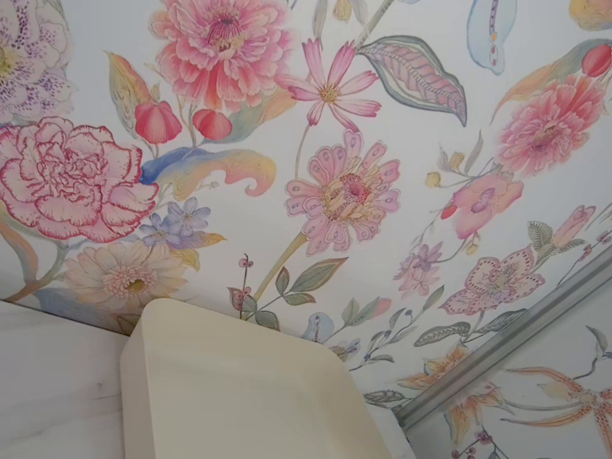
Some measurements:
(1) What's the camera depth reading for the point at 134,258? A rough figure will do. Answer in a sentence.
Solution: From where the picture was taken, the point at 134,258 is about 432 mm away.
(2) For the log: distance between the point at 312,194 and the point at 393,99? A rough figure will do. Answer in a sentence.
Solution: The point at 312,194 and the point at 393,99 are 122 mm apart.
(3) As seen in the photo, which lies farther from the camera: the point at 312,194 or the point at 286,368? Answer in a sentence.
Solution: Measured from the camera, the farther of the point at 312,194 and the point at 286,368 is the point at 286,368.
